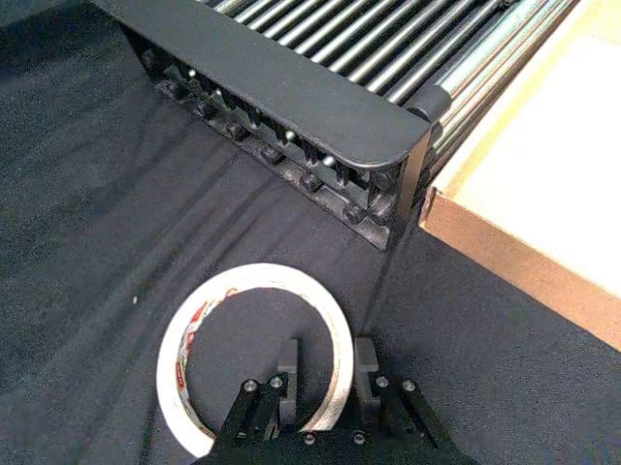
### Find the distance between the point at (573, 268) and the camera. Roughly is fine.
It's roughly 0.15 meters from the lens.

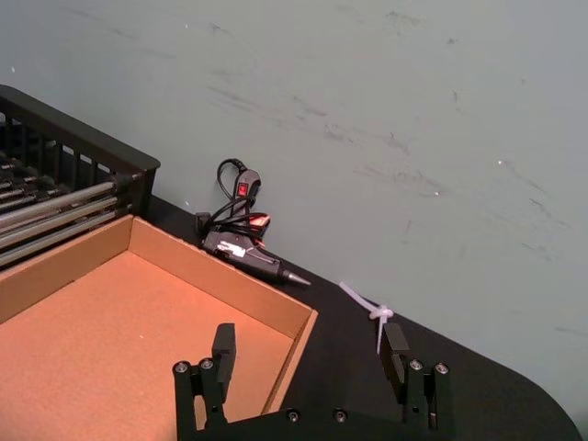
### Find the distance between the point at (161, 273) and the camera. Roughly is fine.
It's roughly 0.35 meters from the lens.

